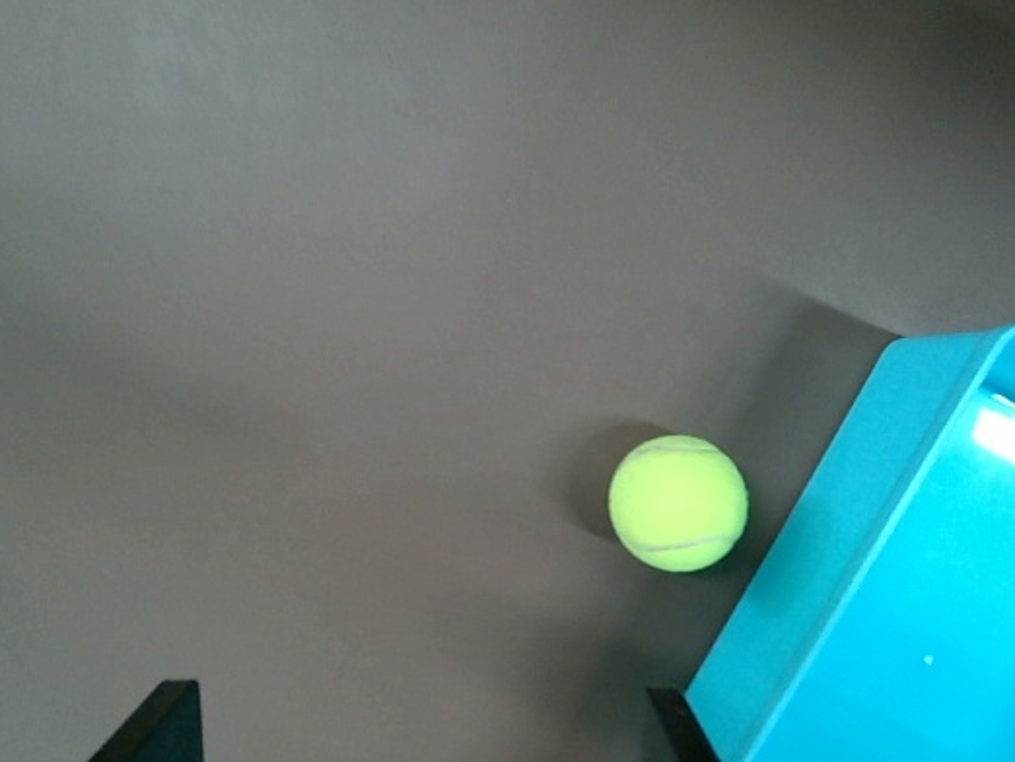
Input: farther from camera: the yellow-green tennis ball at (677, 494) or the blue bin at (897, 669)?
Output: The blue bin.
Input: How wide is the yellow-green tennis ball at (677, 494), for grasping purposes? Roughly is fine.
Output: 6 cm.
